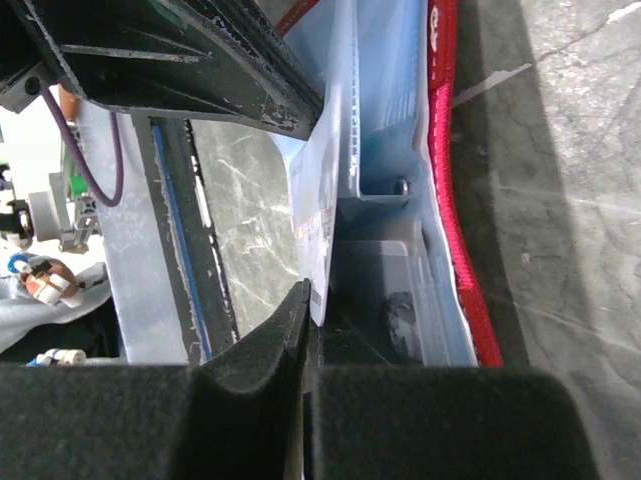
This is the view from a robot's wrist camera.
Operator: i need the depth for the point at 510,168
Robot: 4.1 inches
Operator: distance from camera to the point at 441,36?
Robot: 4.0 inches
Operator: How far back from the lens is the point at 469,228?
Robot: 4.6 inches
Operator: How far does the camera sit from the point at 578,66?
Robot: 3.4 inches
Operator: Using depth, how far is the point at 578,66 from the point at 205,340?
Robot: 12.0 inches
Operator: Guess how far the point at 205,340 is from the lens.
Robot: 13.1 inches
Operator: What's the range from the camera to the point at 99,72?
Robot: 5.8 inches
